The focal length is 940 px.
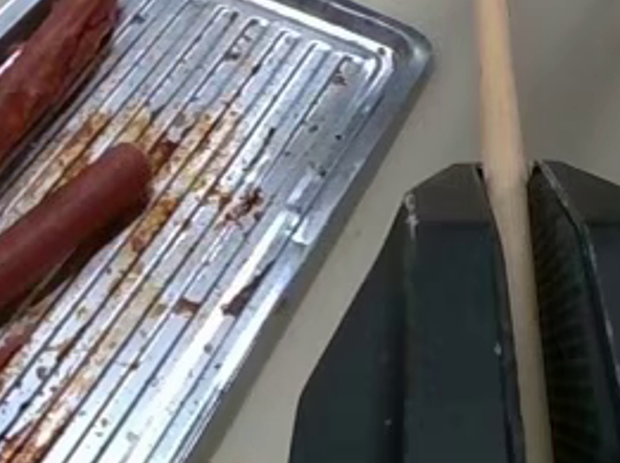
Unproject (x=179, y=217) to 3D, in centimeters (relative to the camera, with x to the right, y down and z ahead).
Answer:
(-3.9, -0.5, 28.9)

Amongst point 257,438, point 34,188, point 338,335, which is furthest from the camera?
point 34,188

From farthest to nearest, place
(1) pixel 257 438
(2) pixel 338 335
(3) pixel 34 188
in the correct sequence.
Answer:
(3) pixel 34 188 > (1) pixel 257 438 > (2) pixel 338 335

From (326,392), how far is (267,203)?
22.3 centimetres

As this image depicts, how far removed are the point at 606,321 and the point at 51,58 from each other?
27.4 cm

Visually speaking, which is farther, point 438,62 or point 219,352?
point 438,62

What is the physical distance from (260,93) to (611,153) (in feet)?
0.392

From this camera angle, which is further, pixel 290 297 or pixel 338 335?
pixel 290 297

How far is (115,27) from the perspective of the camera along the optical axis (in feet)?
1.107

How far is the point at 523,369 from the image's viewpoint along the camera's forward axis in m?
0.078

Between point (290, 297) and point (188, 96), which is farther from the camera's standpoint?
point (188, 96)

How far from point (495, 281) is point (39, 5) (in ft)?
0.995

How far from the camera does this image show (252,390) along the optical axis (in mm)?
255

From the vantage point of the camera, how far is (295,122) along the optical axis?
31.1cm

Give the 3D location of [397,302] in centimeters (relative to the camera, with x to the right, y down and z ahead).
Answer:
(0.7, 0.5, 7.2)

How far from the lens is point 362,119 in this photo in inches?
12.22

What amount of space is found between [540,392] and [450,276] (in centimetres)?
1.4

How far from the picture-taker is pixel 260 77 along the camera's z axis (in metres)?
0.323

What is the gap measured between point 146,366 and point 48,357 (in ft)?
0.085

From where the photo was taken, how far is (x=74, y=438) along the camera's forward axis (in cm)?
24.8

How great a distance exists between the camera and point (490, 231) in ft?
0.251

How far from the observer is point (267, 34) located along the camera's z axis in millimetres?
336

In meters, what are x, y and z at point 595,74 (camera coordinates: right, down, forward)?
(0.101, -0.056, 0.322)
